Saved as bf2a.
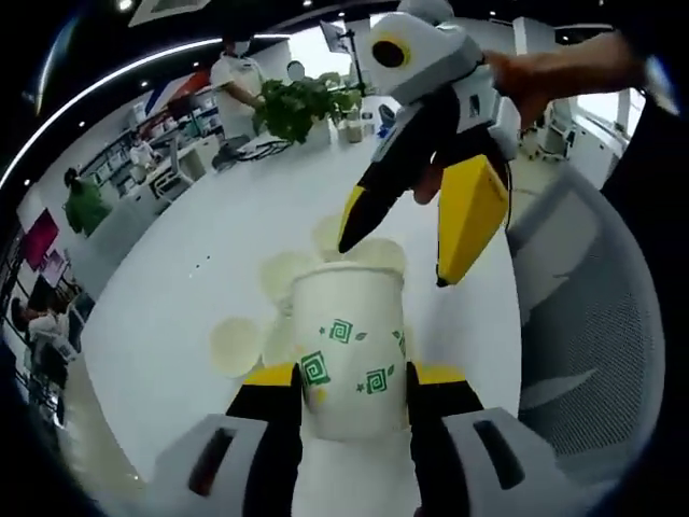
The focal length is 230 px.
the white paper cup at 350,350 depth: 3.7 in
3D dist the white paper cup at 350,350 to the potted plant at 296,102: 29.2 in
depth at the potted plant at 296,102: 22.8 in
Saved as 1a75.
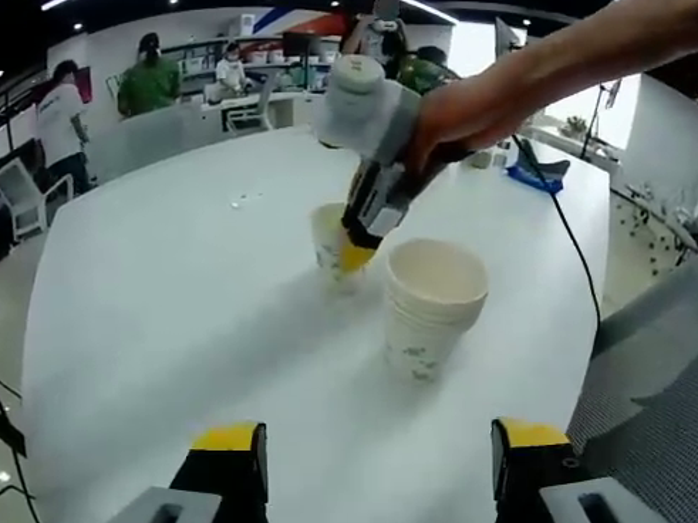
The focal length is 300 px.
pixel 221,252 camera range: 16.0 in
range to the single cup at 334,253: 12.5 in
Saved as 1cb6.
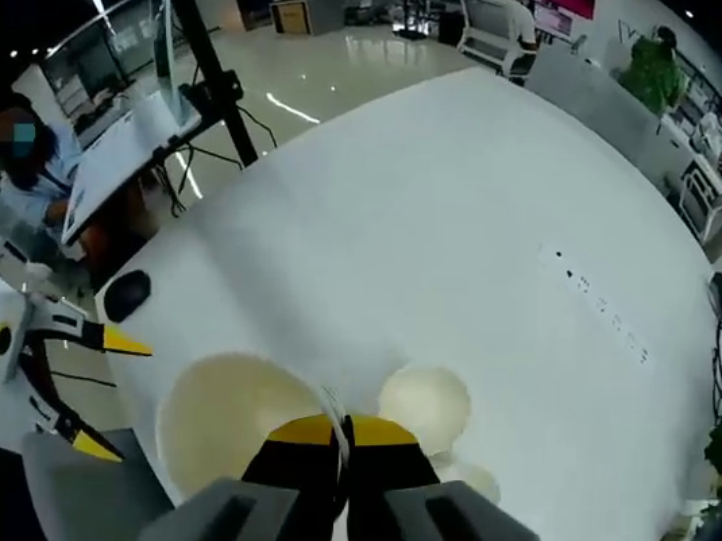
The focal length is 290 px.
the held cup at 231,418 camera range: 4.5 in
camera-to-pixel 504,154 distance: 17.7 in
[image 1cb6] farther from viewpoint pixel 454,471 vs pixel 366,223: Pixel 366,223
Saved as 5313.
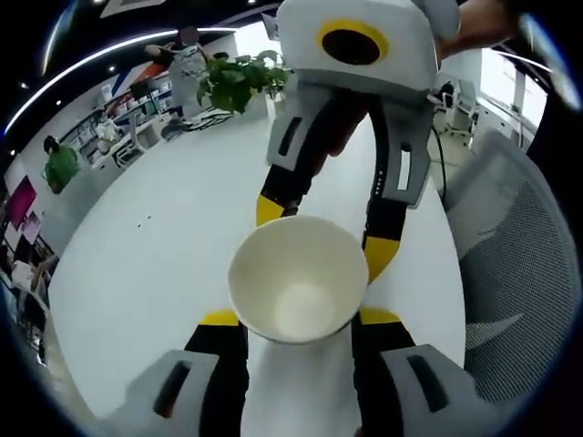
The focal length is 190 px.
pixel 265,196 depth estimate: 6.8 in
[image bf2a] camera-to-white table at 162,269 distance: 18.2 in
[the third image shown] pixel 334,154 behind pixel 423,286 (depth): 5.0 in
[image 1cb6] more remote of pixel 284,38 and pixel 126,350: Pixel 284,38
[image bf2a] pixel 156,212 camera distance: 64.7 in
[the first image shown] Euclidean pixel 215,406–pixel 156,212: 93.2 in
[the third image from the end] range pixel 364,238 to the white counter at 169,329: 9.2 in
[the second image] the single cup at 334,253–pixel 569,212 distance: 25.2 in
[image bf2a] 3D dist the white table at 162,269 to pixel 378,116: 36.8 in
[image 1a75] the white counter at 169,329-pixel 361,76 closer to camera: Pixel 361,76
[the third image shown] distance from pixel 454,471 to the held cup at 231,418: 6.3 in
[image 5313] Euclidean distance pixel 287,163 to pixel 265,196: 1.6 in
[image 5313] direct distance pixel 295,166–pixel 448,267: 9.4 in
